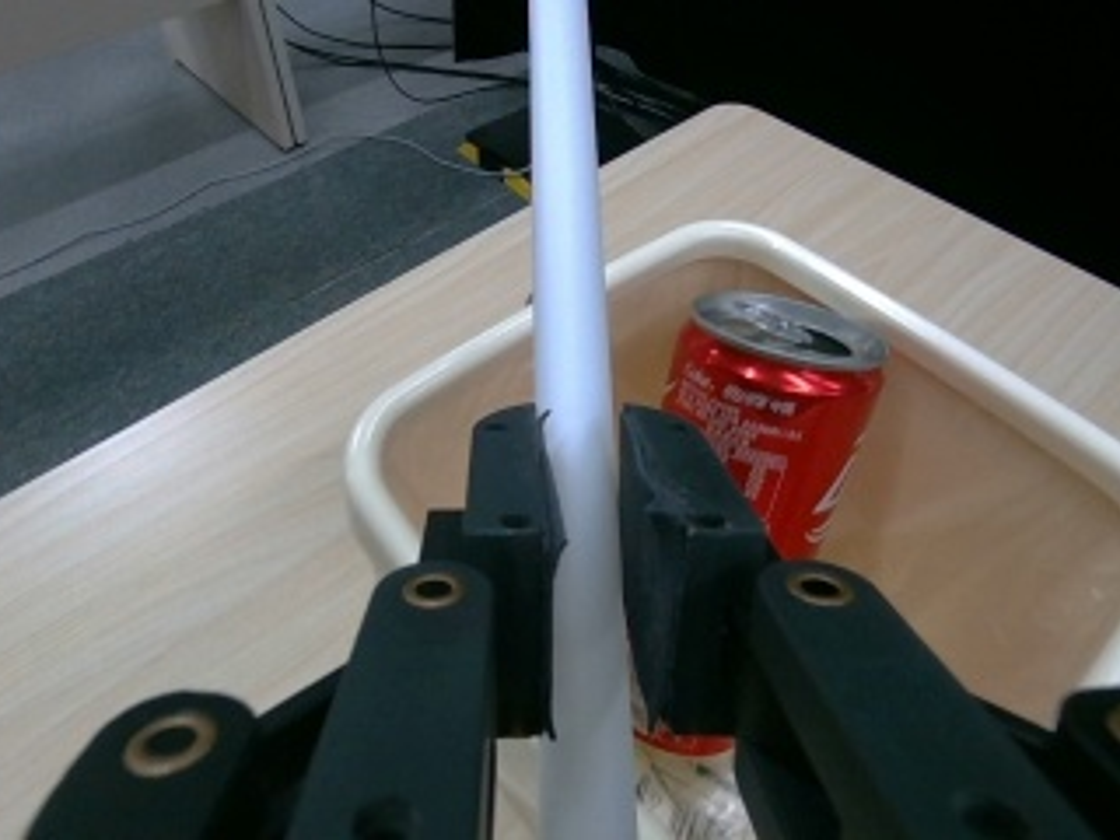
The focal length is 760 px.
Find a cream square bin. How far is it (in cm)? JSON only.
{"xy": [1020, 530], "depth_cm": 21.6}
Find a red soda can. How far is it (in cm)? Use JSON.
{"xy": [775, 362], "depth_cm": 19.2}
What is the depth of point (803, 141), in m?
0.528
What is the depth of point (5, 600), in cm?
32.1
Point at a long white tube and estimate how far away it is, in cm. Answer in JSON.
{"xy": [589, 754], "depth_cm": 8.4}
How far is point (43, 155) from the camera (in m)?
1.665
